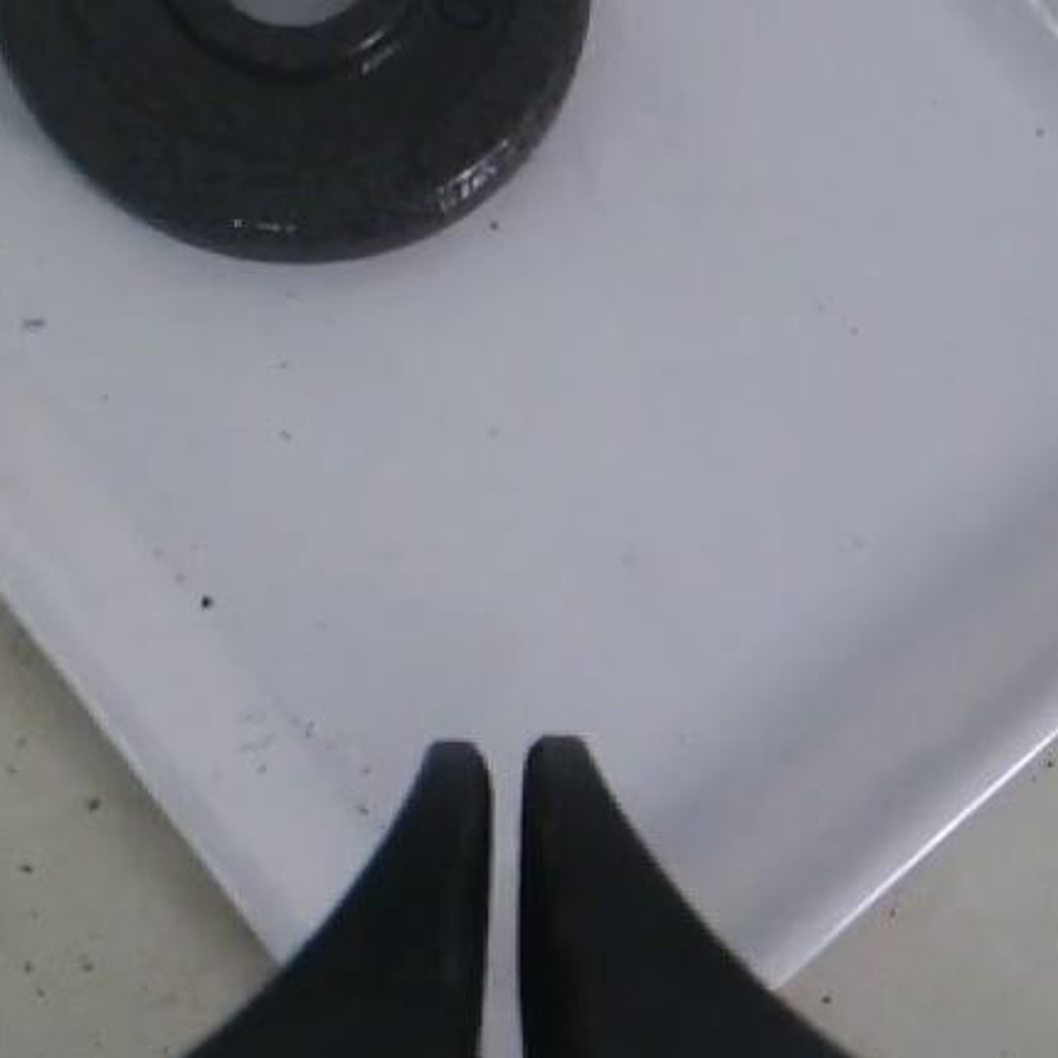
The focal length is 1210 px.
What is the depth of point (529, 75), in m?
0.187
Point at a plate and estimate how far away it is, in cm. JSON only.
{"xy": [289, 97], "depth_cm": 18.5}
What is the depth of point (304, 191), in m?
0.183
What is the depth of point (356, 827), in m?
0.181
